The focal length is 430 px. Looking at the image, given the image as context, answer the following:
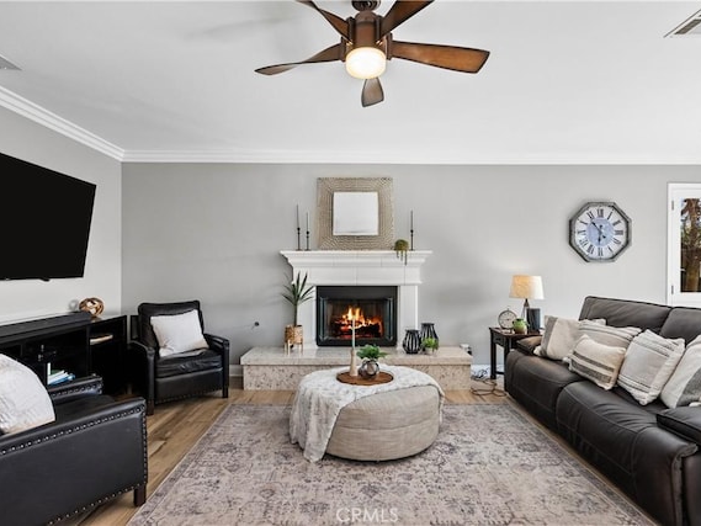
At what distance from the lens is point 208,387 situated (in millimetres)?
4080

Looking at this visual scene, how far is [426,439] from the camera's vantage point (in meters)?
2.92

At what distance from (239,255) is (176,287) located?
0.80 meters

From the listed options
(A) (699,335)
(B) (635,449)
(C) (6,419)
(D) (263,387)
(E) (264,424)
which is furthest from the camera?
(D) (263,387)

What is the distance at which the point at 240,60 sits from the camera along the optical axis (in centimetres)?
275

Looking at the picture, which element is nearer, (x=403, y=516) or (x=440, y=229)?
(x=403, y=516)

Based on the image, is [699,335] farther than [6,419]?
Yes

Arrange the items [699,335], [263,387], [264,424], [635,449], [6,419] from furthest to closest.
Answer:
[263,387]
[264,424]
[699,335]
[635,449]
[6,419]

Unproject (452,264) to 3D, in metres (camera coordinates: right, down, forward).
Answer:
(1.19, 0.01, 5.03)

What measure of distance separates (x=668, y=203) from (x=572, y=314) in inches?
67.6

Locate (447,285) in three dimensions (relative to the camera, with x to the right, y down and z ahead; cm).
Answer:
(113, 26, 503)

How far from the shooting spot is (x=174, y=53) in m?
2.64

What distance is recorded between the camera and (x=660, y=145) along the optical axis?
468cm

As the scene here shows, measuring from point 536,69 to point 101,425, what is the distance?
3309 millimetres

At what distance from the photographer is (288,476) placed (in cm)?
263

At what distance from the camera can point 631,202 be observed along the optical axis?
5054mm

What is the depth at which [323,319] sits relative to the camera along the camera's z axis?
16.3 feet

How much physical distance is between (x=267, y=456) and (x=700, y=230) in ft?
17.8

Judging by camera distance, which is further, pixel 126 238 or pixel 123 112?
pixel 126 238

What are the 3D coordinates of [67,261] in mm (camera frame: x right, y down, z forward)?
(-2522, -11, 3843)

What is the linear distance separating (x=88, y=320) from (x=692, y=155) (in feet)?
21.5

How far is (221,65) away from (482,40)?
5.38 ft

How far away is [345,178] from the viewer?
16.3 feet
